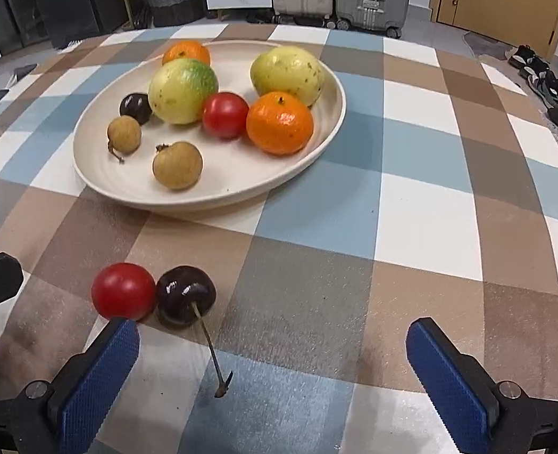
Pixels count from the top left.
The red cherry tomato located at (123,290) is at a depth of fifteen centimetres.
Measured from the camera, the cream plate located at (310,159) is twenty centimetres away.
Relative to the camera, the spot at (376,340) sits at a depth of seventeen centimetres.
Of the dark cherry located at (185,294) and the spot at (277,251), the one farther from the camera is the spot at (277,251).
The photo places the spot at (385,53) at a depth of thirty-six centimetres.
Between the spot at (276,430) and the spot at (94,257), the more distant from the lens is the spot at (94,257).
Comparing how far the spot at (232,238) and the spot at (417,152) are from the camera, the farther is the spot at (417,152).
